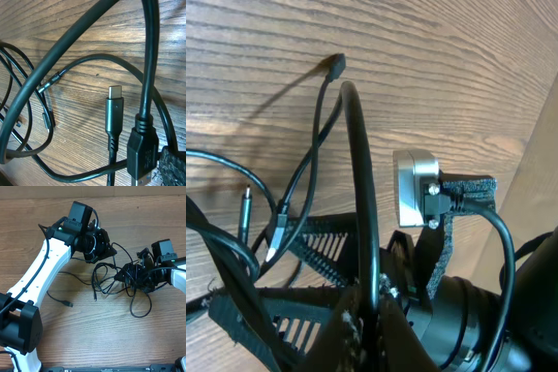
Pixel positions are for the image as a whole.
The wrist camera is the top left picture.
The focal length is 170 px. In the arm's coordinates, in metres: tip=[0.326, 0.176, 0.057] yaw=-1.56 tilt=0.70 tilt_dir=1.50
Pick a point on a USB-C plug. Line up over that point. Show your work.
USB-C plug: at (114, 106)
Spot straight below the gripper: (129, 111)
Error right in the image: about 0.007 m (as if seen from straight overhead; perspective puts the point's pixel left of the landing spot)
Error up in the image: about 0.024 m
Image right, in the arm's axes = (cos(yaw), sin(yaw)) = (cos(-1.56), sin(-1.56)) = (0.011, -1.000)
Image up, in the arm's axes = (-sin(yaw), cos(yaw)) = (1.000, 0.011)
Move = error right * image right + error up * image up = 0.007 * (0.011, -1.000) + 0.024 * (1.000, 0.011) = (0.024, -0.007) m
Target = tip + move = (0.326, 0.176) + (0.024, -0.007) = (0.350, 0.169) m
Length of the move = sqrt(0.024^2 + (-0.007)^2) = 0.025 m
Lined up already (within 0.02 m)? 0.025 >= 0.02, so no
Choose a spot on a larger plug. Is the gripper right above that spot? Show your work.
Larger plug: at (141, 150)
Spot straight below the gripper: (129, 111)
Error right in the image: about 0.030 m
Error up in the image: about 0.010 m (as if seen from straight overhead; perspective puts the point's pixel below the landing spot)
Image right, in the arm's axes = (cos(yaw), sin(yaw)) = (cos(-1.56), sin(-1.56)) = (0.011, -1.000)
Image up, in the arm's axes = (-sin(yaw), cos(yaw)) = (1.000, 0.011)
Move = error right * image right + error up * image up = 0.030 * (0.011, -1.000) + 0.010 * (1.000, 0.011) = (0.010, -0.030) m
Target = tip + move = (0.326, 0.176) + (0.010, -0.030) = (0.336, 0.146) m
Length of the move = sqrt(0.010^2 + (-0.030)^2) = 0.032 m
Lined up (within 0.02 m)? 0.032 >= 0.02, so no
